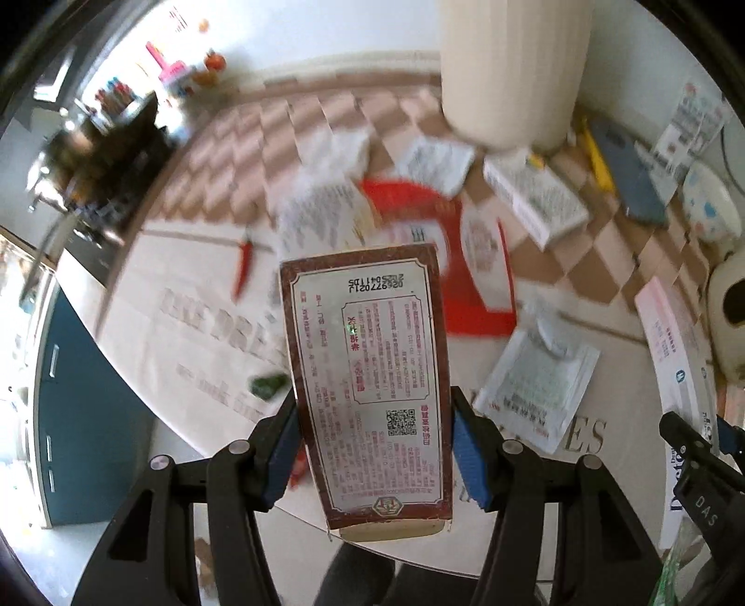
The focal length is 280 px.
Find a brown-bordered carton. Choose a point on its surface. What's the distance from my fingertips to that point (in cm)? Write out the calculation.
Where the fingertips would meet: pixel (372, 389), depth: about 13.1 cm
Brown-bordered carton: pixel (373, 387), depth: about 10.0 cm
Forward = object depth - fingertip depth = 10.0 - 13.1 = -3.1 cm
Right of the fingertips: about 0.0 cm
Down from the fingertips: about -0.9 cm
Distance = sqrt(forward^2 + right^2 + down^2) = sqrt((-3.1)^2 + 0.0^2 + (-0.9)^2) = 3.2 cm
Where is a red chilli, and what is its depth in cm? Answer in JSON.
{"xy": [243, 271], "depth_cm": 29.9}
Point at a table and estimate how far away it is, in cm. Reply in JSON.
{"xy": [154, 336], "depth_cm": 31.1}
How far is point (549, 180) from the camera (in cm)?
24.7
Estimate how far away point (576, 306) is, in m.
0.219
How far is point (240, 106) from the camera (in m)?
0.421
